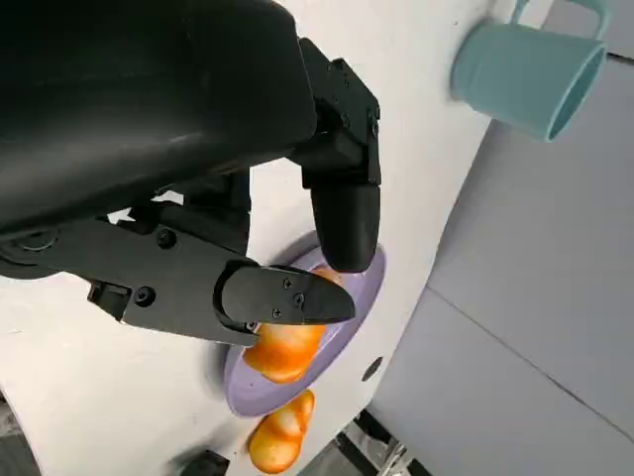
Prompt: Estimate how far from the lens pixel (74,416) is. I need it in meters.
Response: 0.232

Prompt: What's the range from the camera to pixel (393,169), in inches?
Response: 14.1

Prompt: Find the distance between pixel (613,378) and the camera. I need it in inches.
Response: 18.0

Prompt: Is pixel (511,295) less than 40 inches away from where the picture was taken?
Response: yes

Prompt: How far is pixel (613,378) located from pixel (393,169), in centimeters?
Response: 37.4

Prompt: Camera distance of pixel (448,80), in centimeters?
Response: 34.4

